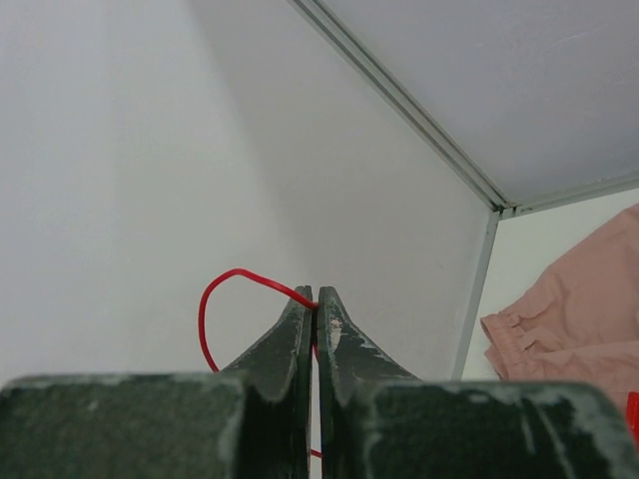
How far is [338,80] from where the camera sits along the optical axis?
724 mm

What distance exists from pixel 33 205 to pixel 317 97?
16.81 inches

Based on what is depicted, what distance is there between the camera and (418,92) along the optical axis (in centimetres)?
77.1

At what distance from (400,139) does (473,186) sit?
0.21 m

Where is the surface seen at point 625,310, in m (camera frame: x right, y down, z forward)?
(0.393, 0.092, 0.546)

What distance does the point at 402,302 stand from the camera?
2.315ft

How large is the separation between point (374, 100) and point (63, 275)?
1.844 ft

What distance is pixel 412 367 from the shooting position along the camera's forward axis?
68.8 centimetres

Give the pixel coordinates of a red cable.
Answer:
(238, 271)

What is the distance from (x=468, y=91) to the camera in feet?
2.39

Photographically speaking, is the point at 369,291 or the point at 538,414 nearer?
the point at 538,414

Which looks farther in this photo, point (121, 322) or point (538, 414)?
point (121, 322)

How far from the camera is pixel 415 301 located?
0.72m

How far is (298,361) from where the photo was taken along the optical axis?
84 millimetres

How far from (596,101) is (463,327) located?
0.42 m

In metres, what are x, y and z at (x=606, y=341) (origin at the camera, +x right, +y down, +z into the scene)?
(0.368, 0.131, 0.545)

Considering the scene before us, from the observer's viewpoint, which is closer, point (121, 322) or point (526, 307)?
point (121, 322)

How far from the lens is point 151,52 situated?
1.804 ft
